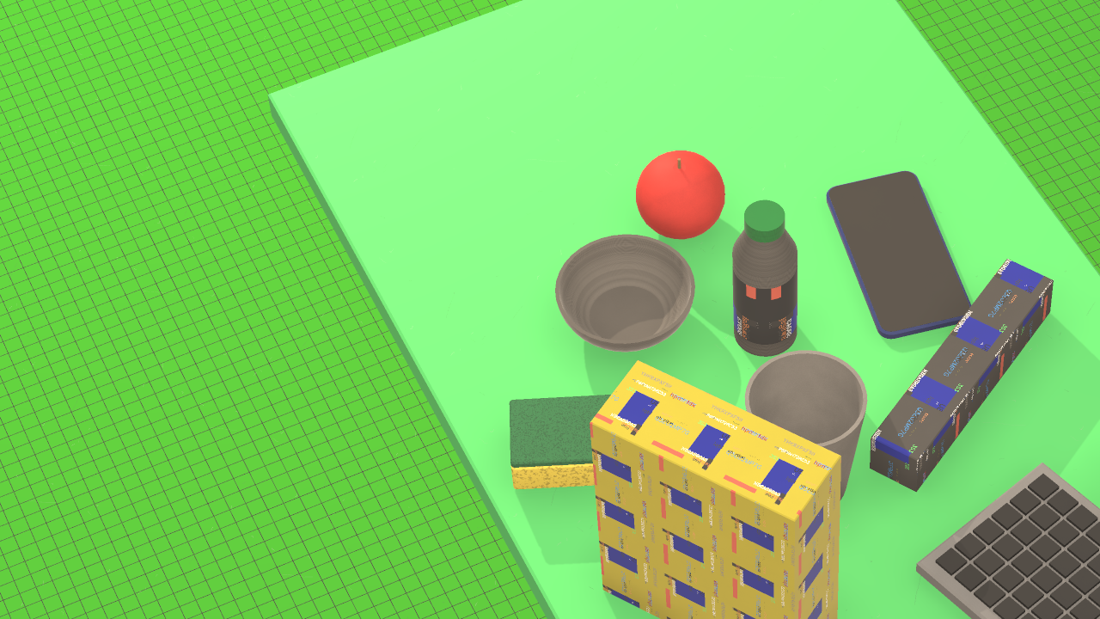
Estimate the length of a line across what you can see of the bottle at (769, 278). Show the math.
Physical size: about 4.7 cm
Edge pixels: (733, 278), (797, 278)
Size in the image = 797 - 733 = 64 px
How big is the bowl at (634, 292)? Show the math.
Physical size: about 10.6 cm
Edge pixels: (555, 292), (693, 292)
Size in the image = 693 - 555 = 138 px
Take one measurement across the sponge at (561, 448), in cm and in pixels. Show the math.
Physical size: about 6.7 cm
Edge pixels: (559, 397), (563, 486)
Size in the image = sqrt((563 - 559)^2 + (486 - 397)^2) = 89 px
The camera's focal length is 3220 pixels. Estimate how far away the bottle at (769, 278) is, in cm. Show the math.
Distance = focal length * physical size / size in the image = 3220 * 4.7 / 64 = 236.5 cm
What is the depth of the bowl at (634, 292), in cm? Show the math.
Distance = focal length * physical size / size in the image = 3220 * 10.6 / 138 = 247.3 cm
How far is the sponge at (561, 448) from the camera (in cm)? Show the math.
Distance = focal length * physical size / size in the image = 3220 * 6.7 / 89 = 242.4 cm
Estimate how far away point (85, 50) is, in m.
3.765
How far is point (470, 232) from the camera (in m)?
2.547
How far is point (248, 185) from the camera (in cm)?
362.1
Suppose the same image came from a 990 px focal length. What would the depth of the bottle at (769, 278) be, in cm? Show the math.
Distance = focal length * physical size / size in the image = 990 * 4.7 / 64 = 72.7 cm
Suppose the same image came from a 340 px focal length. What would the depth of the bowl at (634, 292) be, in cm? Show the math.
Distance = focal length * physical size / size in the image = 340 * 10.6 / 138 = 26.1 cm
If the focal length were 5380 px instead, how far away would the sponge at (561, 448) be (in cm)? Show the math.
Distance = focal length * physical size / size in the image = 5380 * 6.7 / 89 = 405.0 cm
